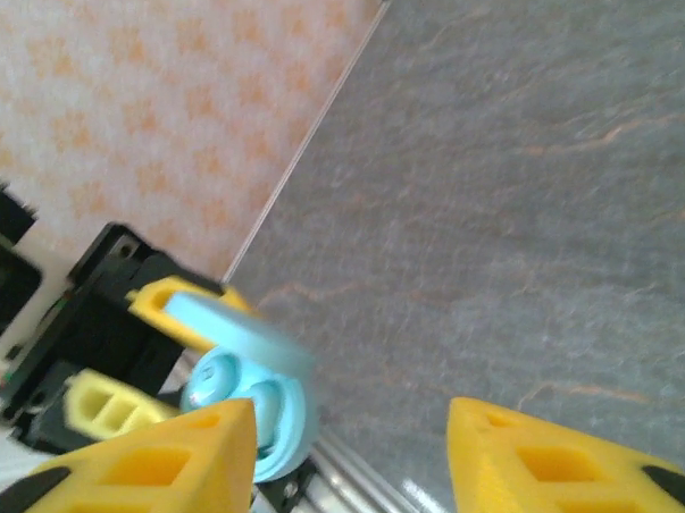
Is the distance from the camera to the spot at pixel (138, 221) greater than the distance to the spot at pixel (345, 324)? yes
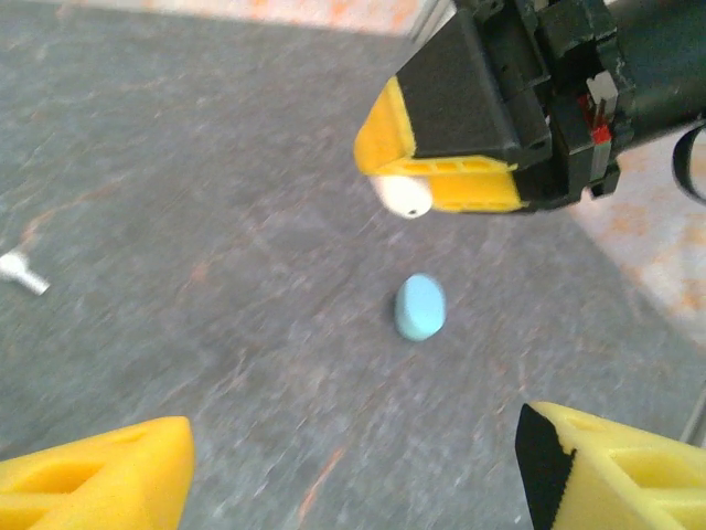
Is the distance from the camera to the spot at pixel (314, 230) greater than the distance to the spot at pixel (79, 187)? yes
